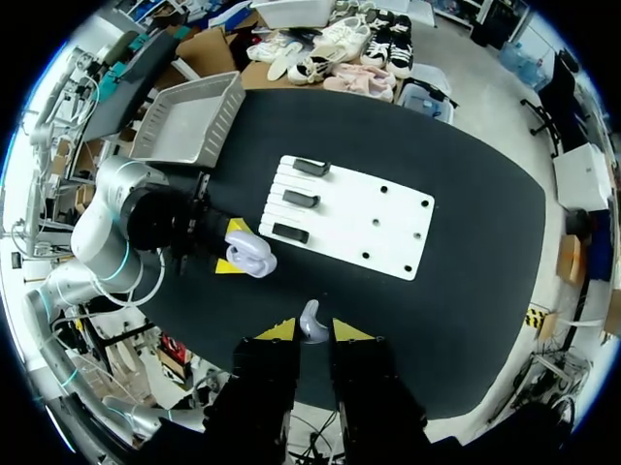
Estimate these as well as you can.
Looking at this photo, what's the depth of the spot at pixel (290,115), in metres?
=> 0.377 metres
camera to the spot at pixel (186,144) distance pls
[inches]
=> 16.6 inches
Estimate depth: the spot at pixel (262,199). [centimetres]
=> 38.4 centimetres
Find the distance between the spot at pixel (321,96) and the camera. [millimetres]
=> 366 millimetres
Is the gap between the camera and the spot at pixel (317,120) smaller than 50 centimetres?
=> Yes
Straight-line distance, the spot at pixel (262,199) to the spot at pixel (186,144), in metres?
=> 0.300 metres
